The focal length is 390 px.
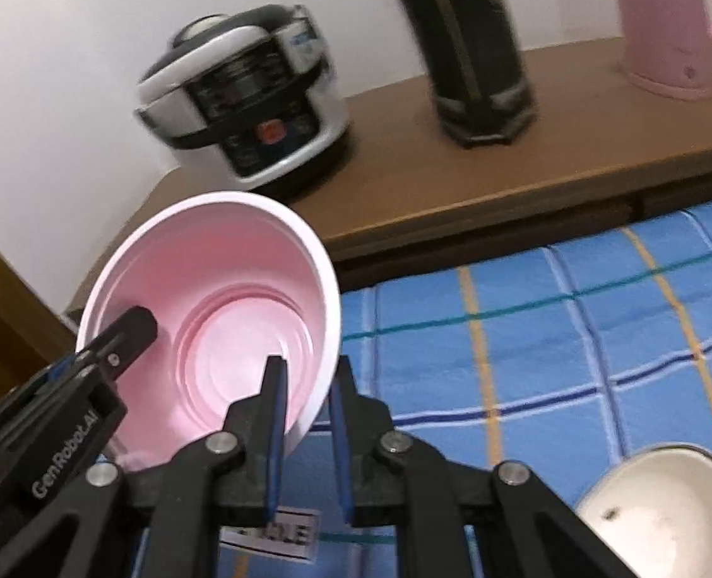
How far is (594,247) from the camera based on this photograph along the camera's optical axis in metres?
0.280

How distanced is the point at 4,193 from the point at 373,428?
58.3 cm

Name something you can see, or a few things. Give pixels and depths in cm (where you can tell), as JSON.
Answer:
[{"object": "cloth", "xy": [565, 332], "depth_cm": 24.2}, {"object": "pink bowl", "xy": [218, 300], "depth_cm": 16.9}, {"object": "white bowl", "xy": [666, 521]}]

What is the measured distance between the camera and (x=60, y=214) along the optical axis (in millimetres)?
463

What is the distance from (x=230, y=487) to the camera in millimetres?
67

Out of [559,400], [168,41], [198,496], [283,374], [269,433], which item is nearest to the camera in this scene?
[198,496]

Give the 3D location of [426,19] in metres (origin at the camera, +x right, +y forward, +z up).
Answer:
(0.073, 0.286, 0.241)

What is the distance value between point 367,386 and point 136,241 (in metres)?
0.186

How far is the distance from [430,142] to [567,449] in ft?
1.091

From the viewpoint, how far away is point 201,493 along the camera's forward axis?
6.0 centimetres

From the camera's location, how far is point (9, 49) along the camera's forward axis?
338mm

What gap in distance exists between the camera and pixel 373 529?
198mm

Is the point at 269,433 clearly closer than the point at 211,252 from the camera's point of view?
Yes

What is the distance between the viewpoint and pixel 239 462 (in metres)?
0.074

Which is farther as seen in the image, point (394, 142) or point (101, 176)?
point (101, 176)

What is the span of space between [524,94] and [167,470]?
16.17 inches

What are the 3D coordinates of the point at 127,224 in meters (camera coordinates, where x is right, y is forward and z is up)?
(-0.404, 0.596, 0.115)

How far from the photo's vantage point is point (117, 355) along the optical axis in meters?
0.128
